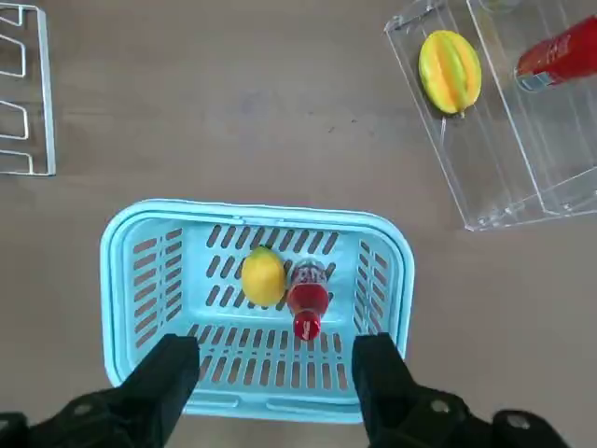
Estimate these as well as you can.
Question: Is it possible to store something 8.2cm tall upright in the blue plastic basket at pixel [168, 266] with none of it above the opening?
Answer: Yes

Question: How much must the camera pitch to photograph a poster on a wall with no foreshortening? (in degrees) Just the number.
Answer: 81

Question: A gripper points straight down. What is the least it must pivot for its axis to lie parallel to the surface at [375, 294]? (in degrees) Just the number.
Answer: 6

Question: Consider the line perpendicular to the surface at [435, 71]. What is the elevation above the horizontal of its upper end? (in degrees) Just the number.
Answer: 66

